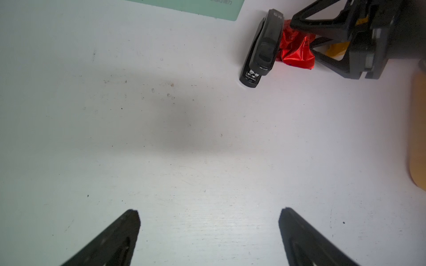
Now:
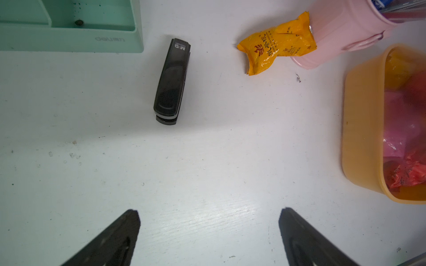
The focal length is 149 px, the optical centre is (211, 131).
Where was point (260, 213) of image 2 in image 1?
[323, 193]
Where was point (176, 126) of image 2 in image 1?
[255, 90]
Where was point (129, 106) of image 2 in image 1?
[219, 64]
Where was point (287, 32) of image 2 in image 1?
hidden
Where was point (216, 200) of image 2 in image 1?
[283, 168]
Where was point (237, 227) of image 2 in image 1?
[300, 200]
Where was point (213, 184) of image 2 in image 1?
[282, 152]
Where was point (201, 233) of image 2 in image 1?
[266, 197]
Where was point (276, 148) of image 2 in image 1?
[344, 132]
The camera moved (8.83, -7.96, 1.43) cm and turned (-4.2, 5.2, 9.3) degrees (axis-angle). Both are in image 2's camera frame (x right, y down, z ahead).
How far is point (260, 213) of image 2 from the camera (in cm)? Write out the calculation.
In image 1: (323, 193)
Lens distortion: small, but non-square pixels can throw off triangulation
Depth: about 24.5 cm
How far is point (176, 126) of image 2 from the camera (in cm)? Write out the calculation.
In image 1: (255, 90)
Lens distortion: small
Corrected for the turn = (255, 90) rotated by (4.2, -5.2, -9.3) degrees = (234, 73)
Parallax in x = 234 - 176 = 58 px
Pixels from centre = 234 - 211 = 23 px
Depth = (focal length * move right - pixels from centre * move ahead) / parallax = (149 * 8.83 - 23 * 1.43) / 58 = (1315.67 - 32.89) / 58 = 1282.78 / 58 = 22.1 cm
